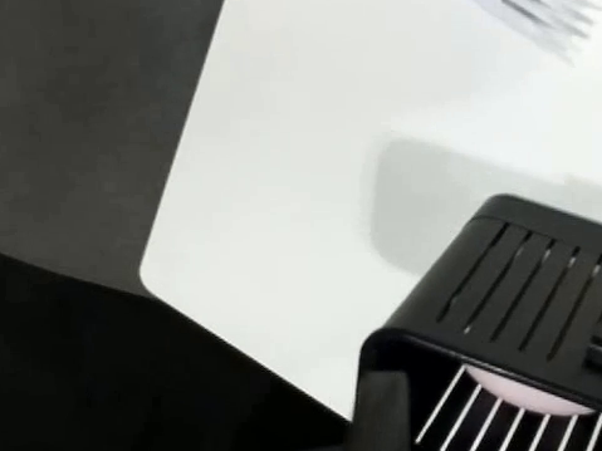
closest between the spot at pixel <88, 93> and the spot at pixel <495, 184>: The spot at pixel <495, 184>.
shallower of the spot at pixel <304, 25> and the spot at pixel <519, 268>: The spot at pixel <519, 268>.
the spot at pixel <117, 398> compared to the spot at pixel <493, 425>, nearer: The spot at pixel <493, 425>.
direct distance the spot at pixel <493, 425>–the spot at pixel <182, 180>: 19.7 cm.
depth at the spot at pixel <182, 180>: 47.2 cm.
